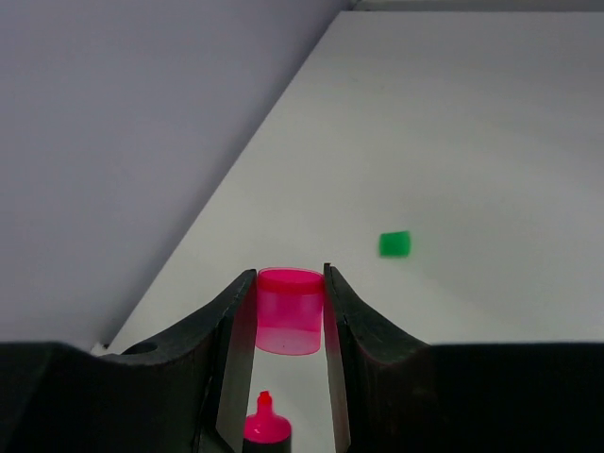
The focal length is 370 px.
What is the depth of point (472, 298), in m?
0.341
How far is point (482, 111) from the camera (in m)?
0.419
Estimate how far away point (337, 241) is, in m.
0.446
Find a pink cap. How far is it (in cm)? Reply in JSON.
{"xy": [265, 427], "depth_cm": 18.3}
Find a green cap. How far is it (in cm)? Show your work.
Position in the image: (394, 244)
Edges: (379, 243), (410, 243)
Size in the image = 410 - 379 = 31 px
Real size ~ 3.2 cm
Depth = focal length * real size / size in the image = 370 * 3.2 / 31 = 38.2 cm
